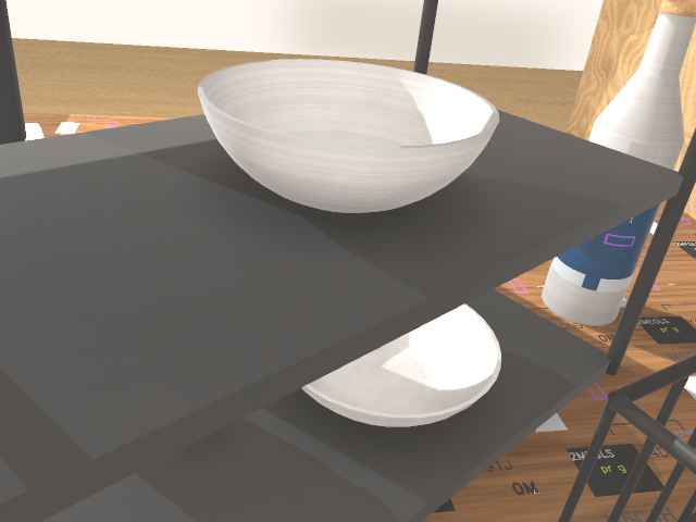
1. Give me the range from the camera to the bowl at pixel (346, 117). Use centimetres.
Around 41.9 cm.
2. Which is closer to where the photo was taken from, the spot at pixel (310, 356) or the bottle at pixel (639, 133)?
The spot at pixel (310, 356).
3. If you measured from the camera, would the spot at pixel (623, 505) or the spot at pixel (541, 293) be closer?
The spot at pixel (623, 505).
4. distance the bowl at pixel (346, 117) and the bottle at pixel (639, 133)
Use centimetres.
Around 26.2 cm.
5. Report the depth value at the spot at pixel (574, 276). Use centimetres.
Around 58.9 cm.
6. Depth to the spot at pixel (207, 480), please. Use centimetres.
Around 38.8 cm.
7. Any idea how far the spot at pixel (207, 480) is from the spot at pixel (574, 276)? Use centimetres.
Around 38.7 cm.
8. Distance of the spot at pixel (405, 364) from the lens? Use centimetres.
Around 49.8 cm.
